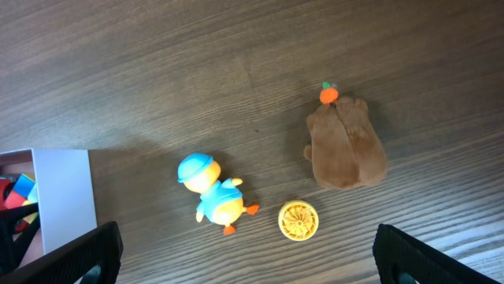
Tell me if the coloured cube seen at (14, 200) is further right than the fingers. Answer: Nope
Operator question: is the plush toy seen at (345, 153) on the right of the gripper? Answer: Yep
In the direction the gripper is pointing, how far off is the plush toy seen at (345, 153)? I need it in cm. Tell me briefly. Answer: 17.0cm.
